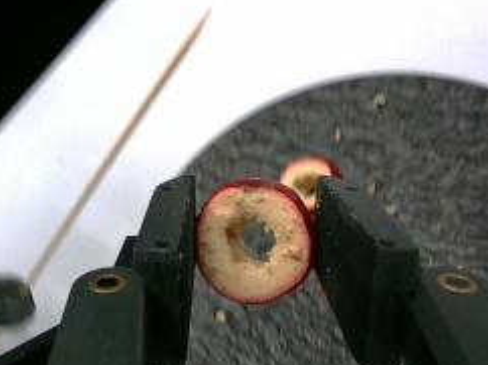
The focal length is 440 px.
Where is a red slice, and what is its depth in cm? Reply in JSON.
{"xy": [253, 200], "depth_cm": 8.4}
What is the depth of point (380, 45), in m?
0.25
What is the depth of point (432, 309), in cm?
6.3
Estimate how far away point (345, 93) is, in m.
0.22
